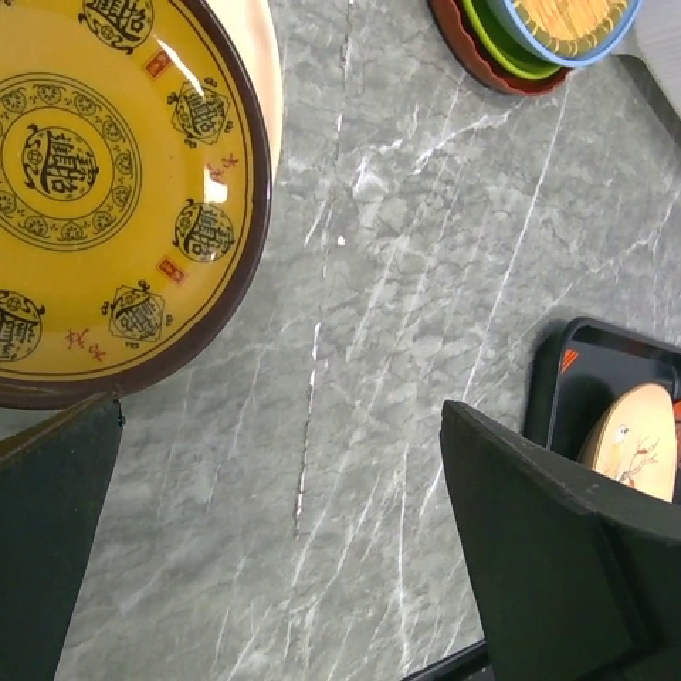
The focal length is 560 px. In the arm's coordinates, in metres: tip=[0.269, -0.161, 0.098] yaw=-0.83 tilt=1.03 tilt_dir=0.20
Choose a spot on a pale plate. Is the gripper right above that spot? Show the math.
Pale plate: pixel (270, 84)
Going straight down, the gripper lands at: (171, 385)
Error right in the picture: about 0.045 m
Error up in the picture: about 0.117 m
Picture right, in the arm's axes = (cos(yaw), sin(yaw)) = (cos(-0.83), sin(-0.83)) = (0.675, -0.738)
Picture up, in the arm's axes = (-sin(yaw), cos(yaw)) = (0.738, 0.675)
Move = error right * picture right + error up * picture up = 0.045 * (0.675, -0.738) + 0.117 * (0.738, 0.675) = (0.117, 0.046) m
New position = tip + move = (0.269, -0.161) + (0.117, 0.046) = (0.386, -0.115) m
Length of the move = sqrt(0.117^2 + 0.046^2) = 0.126 m
Lined up (within 0.02 m)? 0.126 >= 0.02, so no
